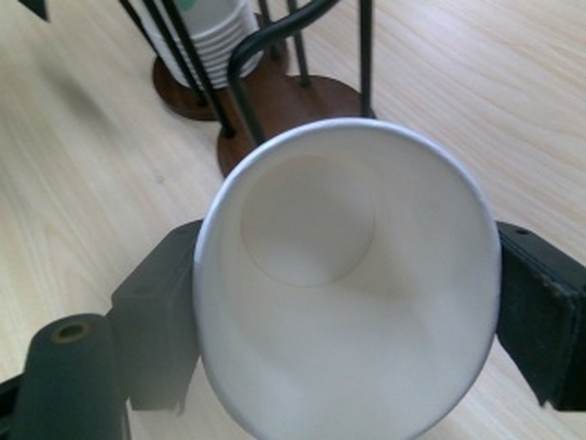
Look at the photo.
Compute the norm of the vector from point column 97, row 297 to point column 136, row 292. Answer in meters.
0.202
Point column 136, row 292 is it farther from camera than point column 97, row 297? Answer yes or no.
No
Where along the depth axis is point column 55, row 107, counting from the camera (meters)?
0.330
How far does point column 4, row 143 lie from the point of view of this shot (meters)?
0.321
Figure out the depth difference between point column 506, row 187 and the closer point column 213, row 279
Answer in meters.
0.145
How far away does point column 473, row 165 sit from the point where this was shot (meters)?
0.241
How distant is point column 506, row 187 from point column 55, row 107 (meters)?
0.342
